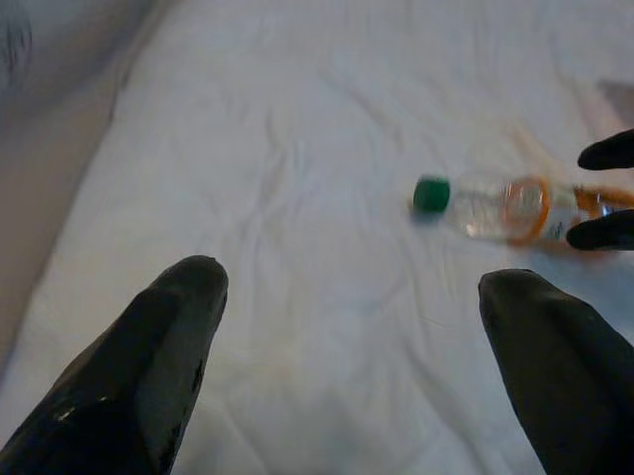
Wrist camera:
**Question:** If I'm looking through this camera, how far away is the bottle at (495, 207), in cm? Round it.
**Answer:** Looks like 36 centimetres.

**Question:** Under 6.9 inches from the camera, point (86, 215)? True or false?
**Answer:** False.

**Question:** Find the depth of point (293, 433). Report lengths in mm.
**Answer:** The depth is 260 millimetres.

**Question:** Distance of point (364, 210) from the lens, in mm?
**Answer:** It's roughly 337 millimetres from the lens.

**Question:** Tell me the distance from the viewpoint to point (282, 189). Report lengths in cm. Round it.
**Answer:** I'd say 34 centimetres.

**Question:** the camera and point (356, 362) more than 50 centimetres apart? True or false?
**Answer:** False.

